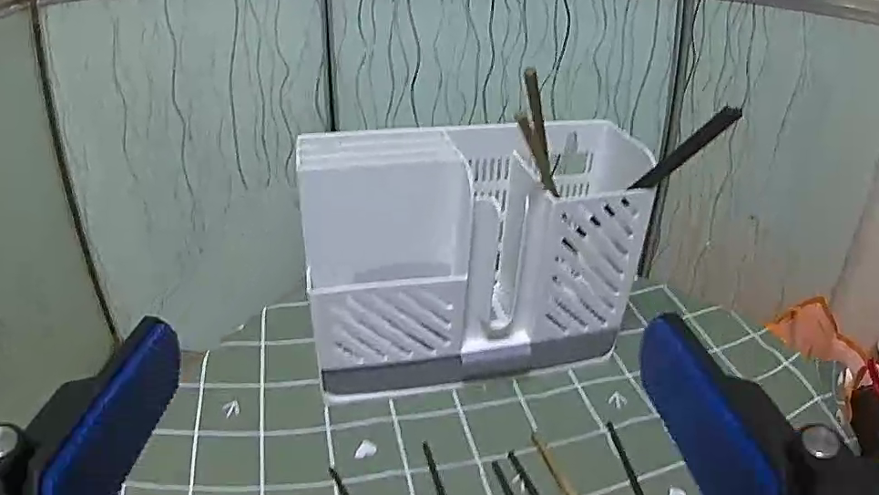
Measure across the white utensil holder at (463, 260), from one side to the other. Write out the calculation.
True span ≈ 18.8 cm
Opposite edges: (472, 125), (494, 375)
Span in pixels = √((494 − 472)² + (375 − 125)²) = 251 px
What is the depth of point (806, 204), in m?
0.717
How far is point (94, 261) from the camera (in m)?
0.855
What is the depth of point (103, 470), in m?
0.071
